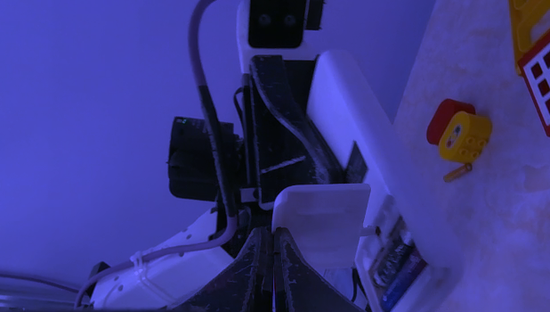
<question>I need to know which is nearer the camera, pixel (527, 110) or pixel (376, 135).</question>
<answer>Pixel (376, 135)</answer>
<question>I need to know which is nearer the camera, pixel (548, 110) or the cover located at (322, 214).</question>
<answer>The cover located at (322, 214)</answer>
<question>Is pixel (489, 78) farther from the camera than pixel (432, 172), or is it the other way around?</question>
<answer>Pixel (432, 172)</answer>
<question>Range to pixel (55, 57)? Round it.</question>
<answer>Approximately 0.64 m</answer>
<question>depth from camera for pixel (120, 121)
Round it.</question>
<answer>Approximately 0.69 m</answer>
